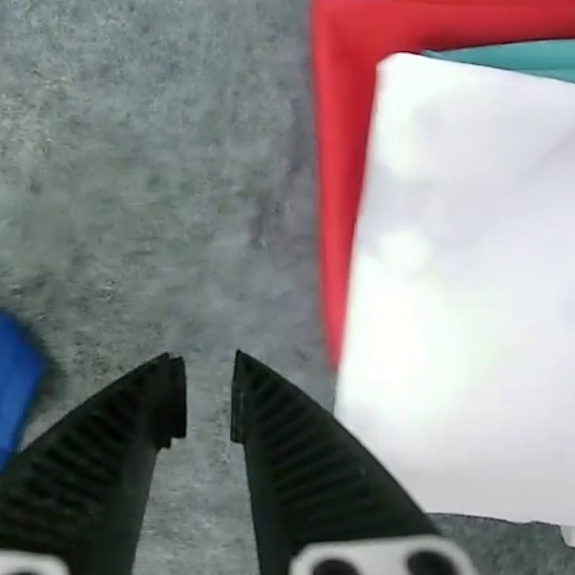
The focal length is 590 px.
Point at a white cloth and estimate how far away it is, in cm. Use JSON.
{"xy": [493, 382], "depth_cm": 18.7}
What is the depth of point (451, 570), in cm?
7.6
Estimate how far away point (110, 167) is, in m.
0.233
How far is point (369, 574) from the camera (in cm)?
7.4
